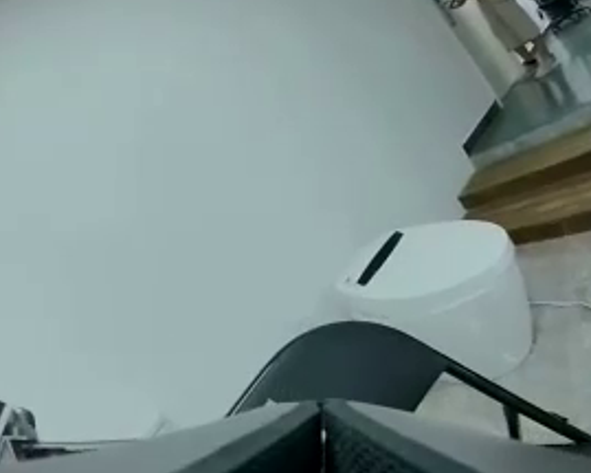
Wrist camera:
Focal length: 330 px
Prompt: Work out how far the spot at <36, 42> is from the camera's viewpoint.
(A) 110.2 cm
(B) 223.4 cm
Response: A

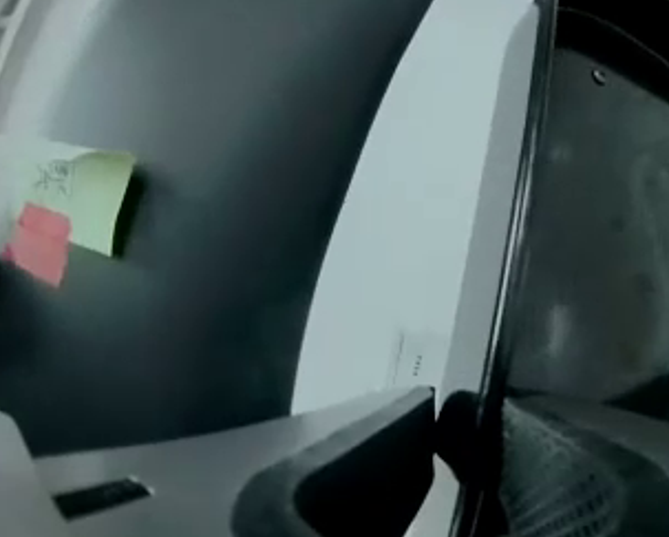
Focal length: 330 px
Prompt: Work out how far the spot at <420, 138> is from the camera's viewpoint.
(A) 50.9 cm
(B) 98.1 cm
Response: B

